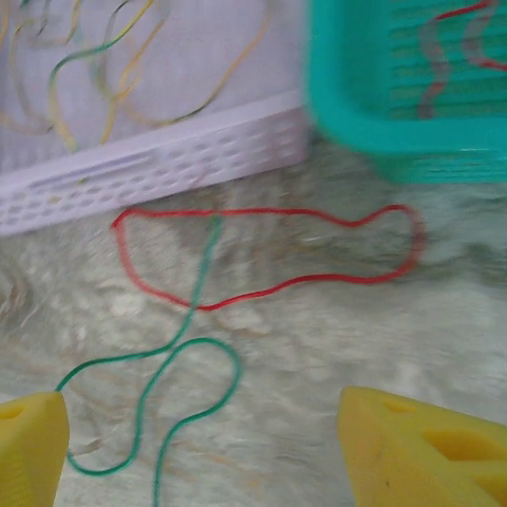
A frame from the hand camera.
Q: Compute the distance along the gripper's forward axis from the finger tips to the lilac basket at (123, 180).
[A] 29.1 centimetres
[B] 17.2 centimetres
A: B
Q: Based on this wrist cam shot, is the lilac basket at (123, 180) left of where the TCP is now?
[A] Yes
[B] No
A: A
